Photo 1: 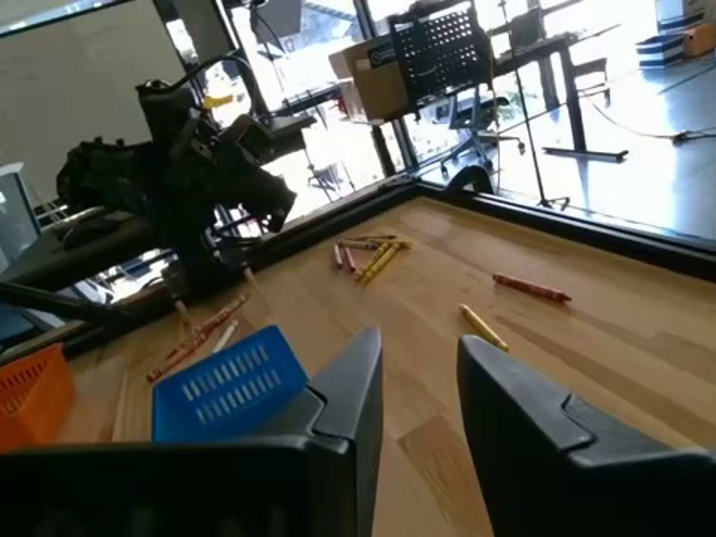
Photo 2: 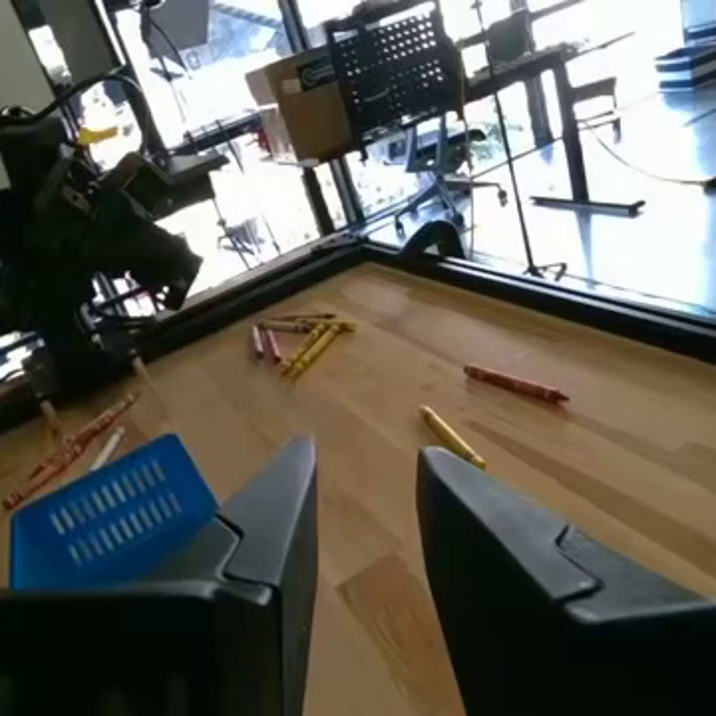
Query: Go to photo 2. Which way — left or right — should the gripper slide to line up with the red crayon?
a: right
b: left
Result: a
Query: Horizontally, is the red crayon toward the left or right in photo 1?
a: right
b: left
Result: a
